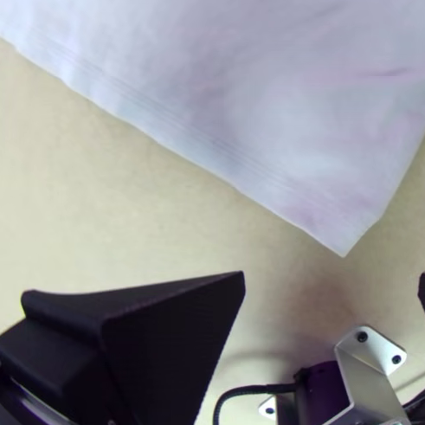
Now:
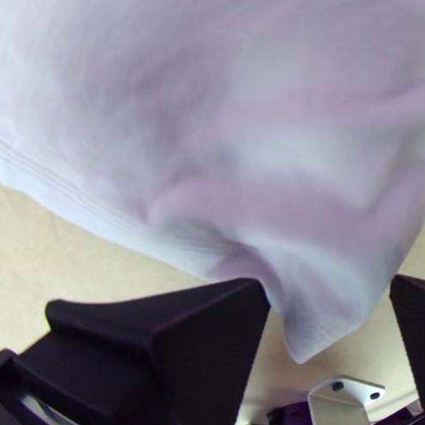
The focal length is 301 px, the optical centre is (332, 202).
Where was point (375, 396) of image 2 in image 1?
[396, 359]
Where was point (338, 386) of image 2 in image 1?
[363, 337]
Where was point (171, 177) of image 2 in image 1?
[256, 117]
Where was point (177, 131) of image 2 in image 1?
[264, 88]
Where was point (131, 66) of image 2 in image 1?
[239, 49]
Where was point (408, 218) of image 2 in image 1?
[409, 157]
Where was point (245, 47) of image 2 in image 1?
[308, 46]
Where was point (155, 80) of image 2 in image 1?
[254, 59]
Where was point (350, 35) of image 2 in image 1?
[365, 44]
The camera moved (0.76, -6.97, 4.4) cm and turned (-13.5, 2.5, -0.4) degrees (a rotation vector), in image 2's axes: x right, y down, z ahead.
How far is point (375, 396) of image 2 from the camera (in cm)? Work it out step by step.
Same point in image 1: (396, 359)
Lens distortion: too large to triangulate
Estimated depth: about 18.4 cm
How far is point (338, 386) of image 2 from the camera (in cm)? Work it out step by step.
Same point in image 1: (363, 337)
Lens distortion: too large to triangulate
Estimated depth: about 16.4 cm
